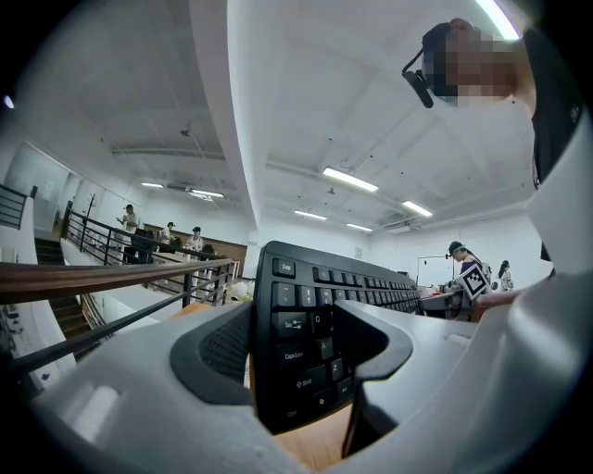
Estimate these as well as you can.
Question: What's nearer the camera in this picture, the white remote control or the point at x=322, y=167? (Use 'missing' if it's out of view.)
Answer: missing

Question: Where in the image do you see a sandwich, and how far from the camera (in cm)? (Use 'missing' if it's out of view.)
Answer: missing

Question: Find the keyboard. Give the pixel, then the depth in cm. (Use 'missing' if it's out of view.)
Answer: x=306, y=324, 10 centimetres

